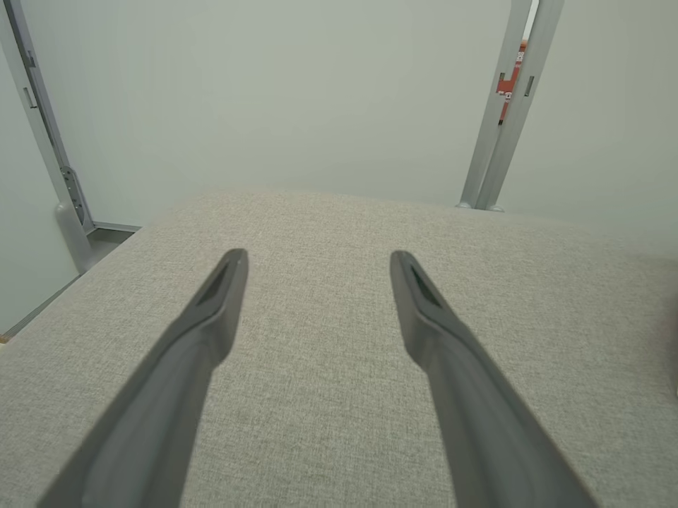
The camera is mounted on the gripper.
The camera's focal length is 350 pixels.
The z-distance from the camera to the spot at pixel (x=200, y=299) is 8.2 centimetres.
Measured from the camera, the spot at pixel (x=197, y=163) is 77.4 centimetres away.
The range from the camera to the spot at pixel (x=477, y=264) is 33.7 centimetres.
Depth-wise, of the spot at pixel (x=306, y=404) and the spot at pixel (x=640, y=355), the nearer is the spot at pixel (x=306, y=404).
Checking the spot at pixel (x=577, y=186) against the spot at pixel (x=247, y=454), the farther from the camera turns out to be the spot at pixel (x=577, y=186).
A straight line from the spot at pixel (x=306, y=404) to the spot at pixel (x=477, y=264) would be 21.2 centimetres long.
